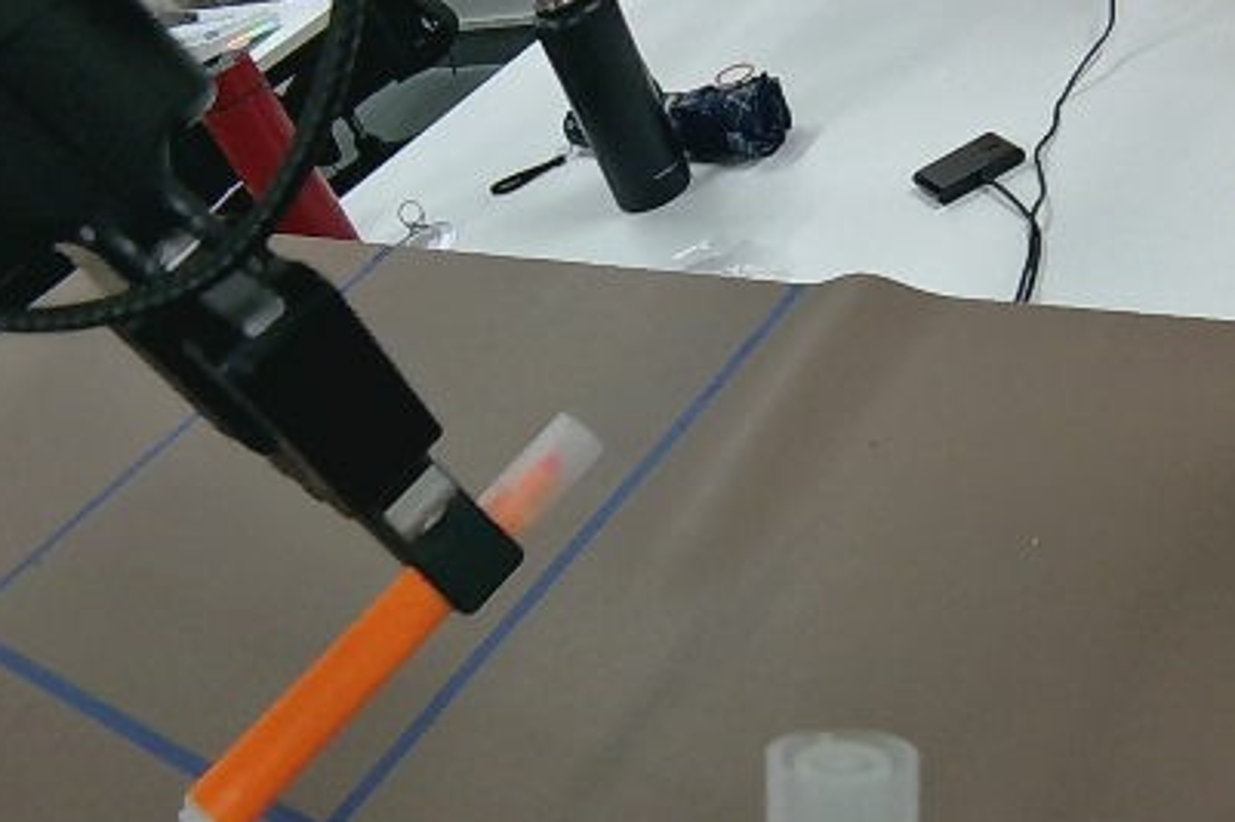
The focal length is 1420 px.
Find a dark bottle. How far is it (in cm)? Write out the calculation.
Position in the image: (580, 23)
Endpoints: (568, 92), (640, 57)
Size in pixels = sqrt((640 - 568)**2 + (92 - 57)**2) = 80 px
Actual size ~ 6.6 cm
Distance from the camera = focal length * actual size / size in pixels = 1420 * 6.6 / 80 = 117.2 cm
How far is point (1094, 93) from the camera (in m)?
1.096
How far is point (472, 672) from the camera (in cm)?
66.7
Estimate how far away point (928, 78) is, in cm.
122.4
